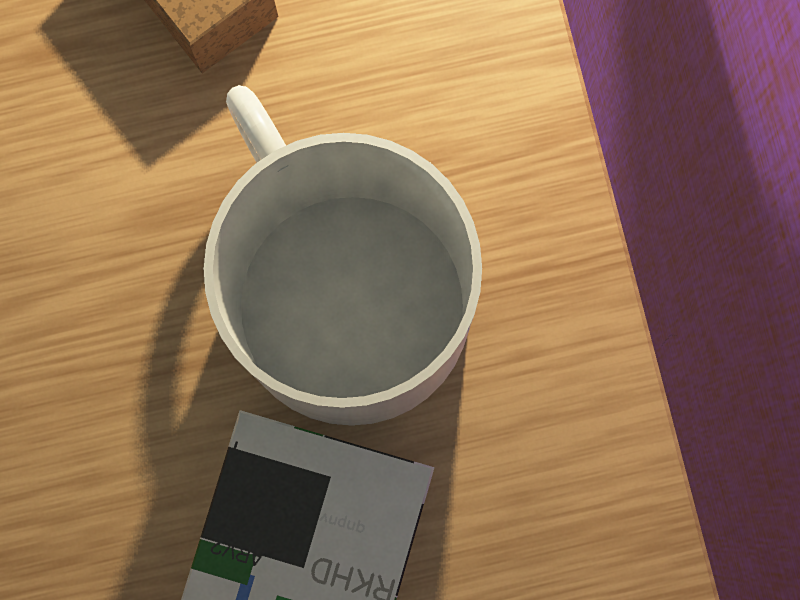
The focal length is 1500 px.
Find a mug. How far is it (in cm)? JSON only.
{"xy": [341, 271], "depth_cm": 57.7}
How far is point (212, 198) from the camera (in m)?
0.586
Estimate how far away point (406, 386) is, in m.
0.485
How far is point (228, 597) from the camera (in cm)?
53.5
